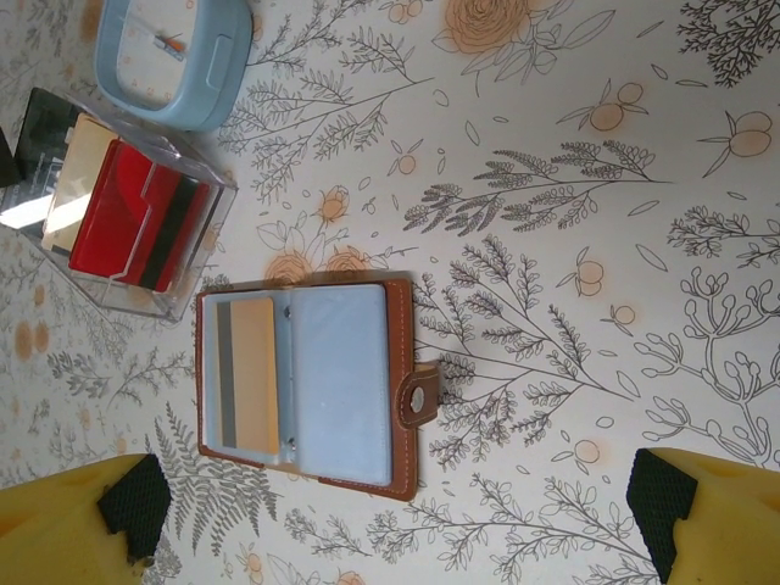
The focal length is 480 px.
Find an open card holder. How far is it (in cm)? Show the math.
Position in the image: (349, 384)
Opposite edges: (317, 274), (317, 478)
Size in pixels = 478 - 274 = 204 px
True size: about 10.6 cm
Distance = focal length * true size / size in pixels = 480 * 10.6 / 204 = 24.9 cm
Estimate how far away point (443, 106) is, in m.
0.220
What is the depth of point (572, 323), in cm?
18.8
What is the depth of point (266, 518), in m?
0.277
